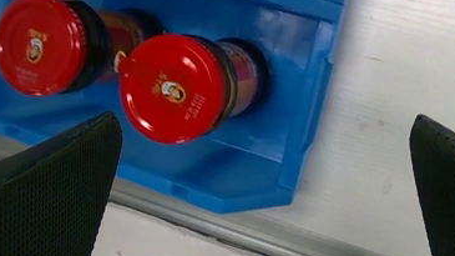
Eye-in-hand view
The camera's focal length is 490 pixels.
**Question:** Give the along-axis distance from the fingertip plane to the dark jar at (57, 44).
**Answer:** In the gripper's forward direction, the gap from the tips to the dark jar at (57, 44) measures 12.3 centimeters.

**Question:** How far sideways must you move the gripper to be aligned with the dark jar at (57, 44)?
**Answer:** Relative to the jaws, the side-to-side position of the dark jar at (57, 44) is 13.7 centimeters to the left.

